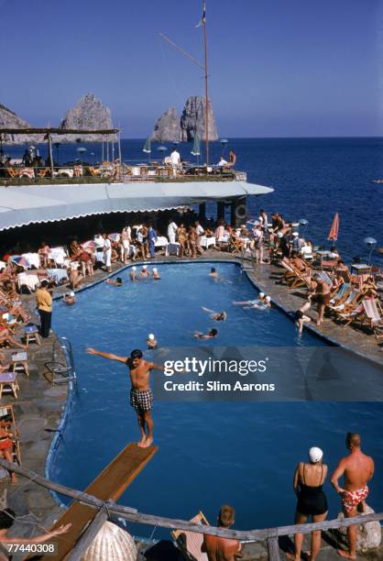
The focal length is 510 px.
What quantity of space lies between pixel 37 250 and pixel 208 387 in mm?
12857

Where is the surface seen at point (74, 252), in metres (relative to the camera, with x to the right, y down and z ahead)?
(-4.72, -1.13, 20.53)

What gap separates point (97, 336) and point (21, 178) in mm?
10442

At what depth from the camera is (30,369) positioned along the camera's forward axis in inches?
450

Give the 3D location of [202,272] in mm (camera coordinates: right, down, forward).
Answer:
(458, -312, 20328)

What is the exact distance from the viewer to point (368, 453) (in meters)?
9.38

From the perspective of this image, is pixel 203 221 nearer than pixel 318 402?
No

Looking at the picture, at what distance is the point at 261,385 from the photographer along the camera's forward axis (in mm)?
12086

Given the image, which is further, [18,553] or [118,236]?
[118,236]

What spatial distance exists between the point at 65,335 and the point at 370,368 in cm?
811

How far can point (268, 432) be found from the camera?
33.1 feet

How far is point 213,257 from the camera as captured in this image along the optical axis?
71.8 feet

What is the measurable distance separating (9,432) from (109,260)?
11745 millimetres

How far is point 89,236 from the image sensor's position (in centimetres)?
2422

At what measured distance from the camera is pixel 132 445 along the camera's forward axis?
27.1 ft

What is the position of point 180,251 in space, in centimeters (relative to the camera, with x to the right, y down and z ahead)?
(-50, -125, 2200)

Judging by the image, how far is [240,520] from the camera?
7934 mm

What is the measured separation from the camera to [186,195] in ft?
76.4

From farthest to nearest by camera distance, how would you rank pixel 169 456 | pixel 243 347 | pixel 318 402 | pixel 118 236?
pixel 118 236 > pixel 243 347 > pixel 318 402 > pixel 169 456

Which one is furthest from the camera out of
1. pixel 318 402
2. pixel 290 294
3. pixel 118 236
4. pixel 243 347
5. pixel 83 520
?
pixel 118 236

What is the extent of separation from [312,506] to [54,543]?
2852 mm

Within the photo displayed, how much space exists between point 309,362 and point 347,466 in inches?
266
